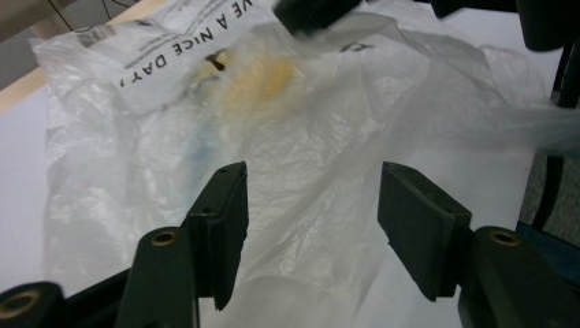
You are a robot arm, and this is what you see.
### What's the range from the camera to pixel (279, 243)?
Estimated at 8.4 inches.

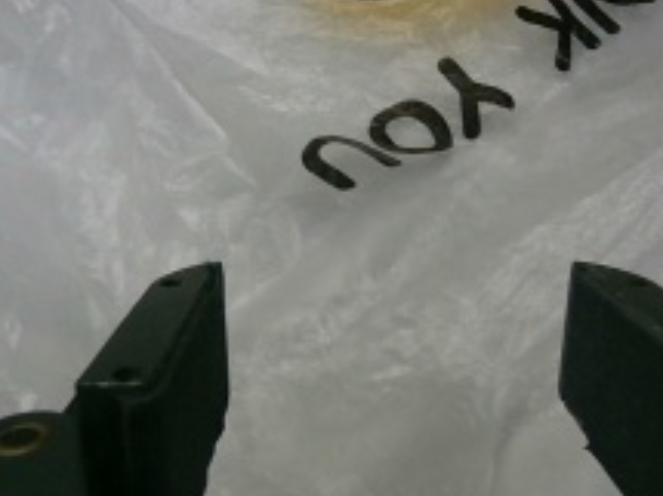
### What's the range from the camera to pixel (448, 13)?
Estimated at 10.1 inches.

